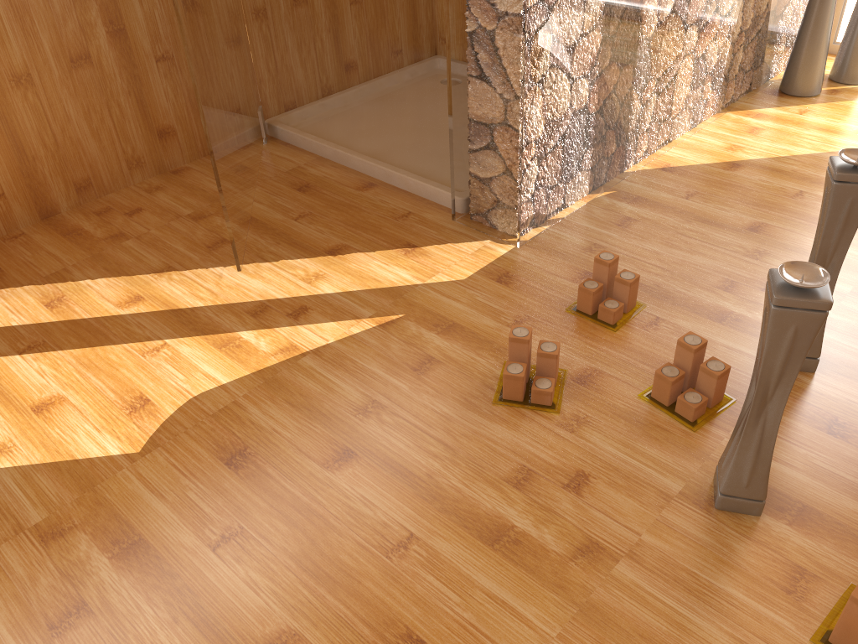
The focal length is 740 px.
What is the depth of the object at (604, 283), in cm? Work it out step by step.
Edge pixels: (615, 252), (582, 316)
Real size ≈ 16.9 cm
Apparent size = √((615 - 582)² + (316 - 252)²) = 72 px
Distance from the camera = focal length × real size / apparent size = 740 × 16.9 / 72 = 173.7 cm
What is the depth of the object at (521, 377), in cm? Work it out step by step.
Edge pixels: (526, 325), (512, 406)
Real size ≈ 17.2 cm
Apparent size = √((526 - 512)² + (406 - 325)²) = 82 px
Distance from the camera = focal length × real size / apparent size = 740 × 17.2 / 82 = 155.2 cm
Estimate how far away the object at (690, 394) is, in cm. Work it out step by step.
Edge pixels: (706, 339), (657, 408)
Real size ≈ 17.0 cm
Apparent size = √((706 - 657)² + (408 - 339)²) = 85 px
Distance from the camera = focal length × real size / apparent size = 740 × 17.0 / 85 = 148.0 cm
